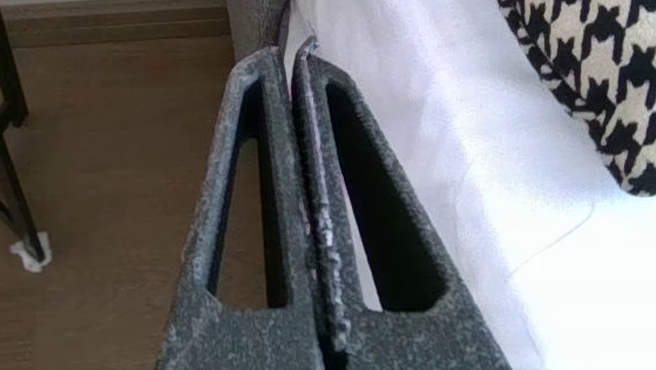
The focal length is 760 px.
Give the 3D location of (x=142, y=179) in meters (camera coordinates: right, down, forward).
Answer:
(-0.230, -0.007, 0.917)

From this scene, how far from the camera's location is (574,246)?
0.32m

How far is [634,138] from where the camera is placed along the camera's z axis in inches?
10.61

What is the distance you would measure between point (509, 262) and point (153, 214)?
25.10 inches

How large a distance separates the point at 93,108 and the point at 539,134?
74.9 cm

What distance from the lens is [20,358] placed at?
78.4 centimetres

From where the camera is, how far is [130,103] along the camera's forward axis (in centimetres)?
98.0

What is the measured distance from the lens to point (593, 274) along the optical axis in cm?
32.1

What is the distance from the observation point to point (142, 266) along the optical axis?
0.86 metres

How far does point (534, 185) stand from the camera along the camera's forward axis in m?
0.33

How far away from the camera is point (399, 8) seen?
1.276 feet

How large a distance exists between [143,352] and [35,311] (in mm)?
129

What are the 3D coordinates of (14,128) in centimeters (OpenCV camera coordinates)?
(-40.8, -7.1, 94.0)

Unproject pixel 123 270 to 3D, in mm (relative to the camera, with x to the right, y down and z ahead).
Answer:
(-234, 98, 851)

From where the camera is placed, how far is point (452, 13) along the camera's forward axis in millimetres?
373
